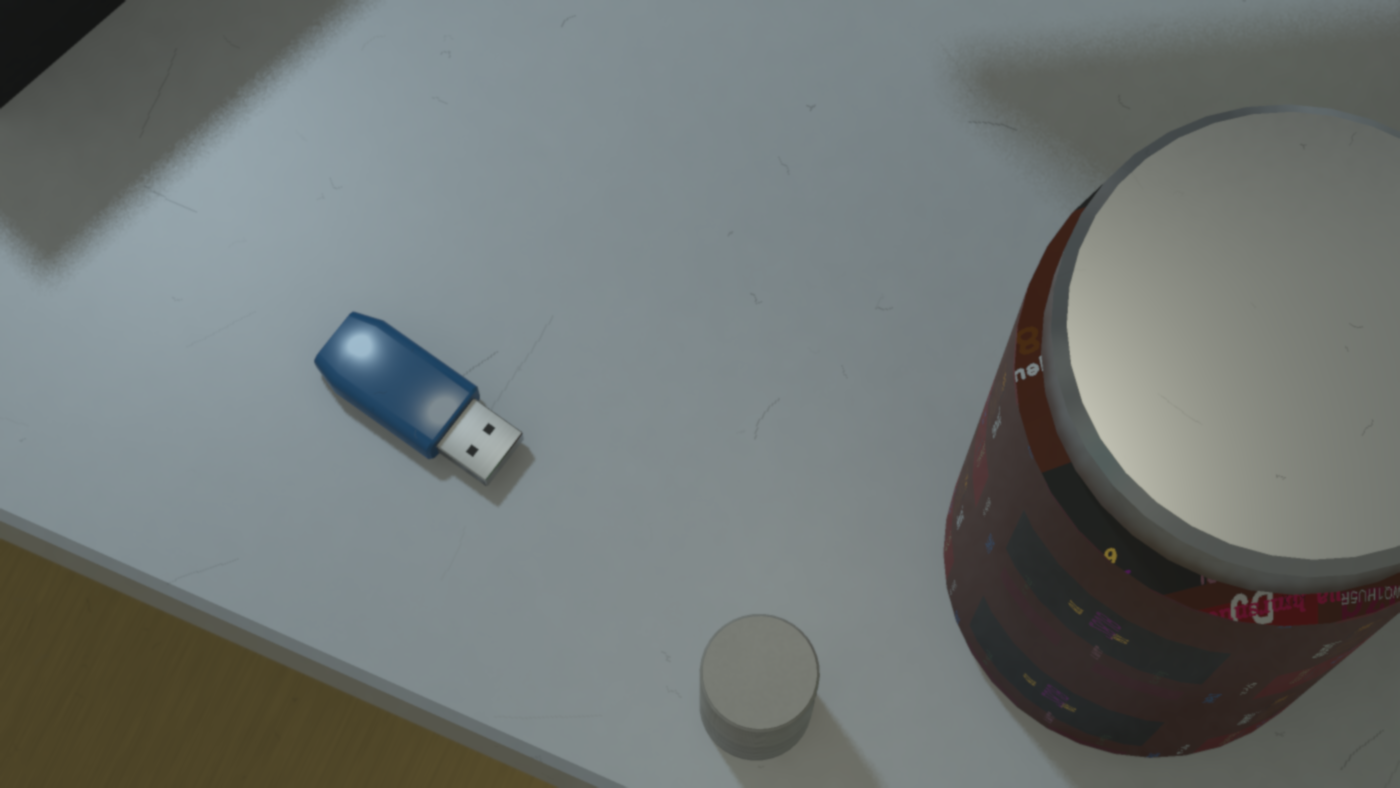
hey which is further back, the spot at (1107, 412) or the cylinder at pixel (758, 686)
The cylinder at pixel (758, 686)

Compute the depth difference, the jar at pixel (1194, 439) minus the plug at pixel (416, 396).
About -14.2 cm

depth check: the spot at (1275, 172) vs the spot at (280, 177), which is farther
The spot at (280, 177)

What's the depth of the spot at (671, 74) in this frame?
About 54.2 cm

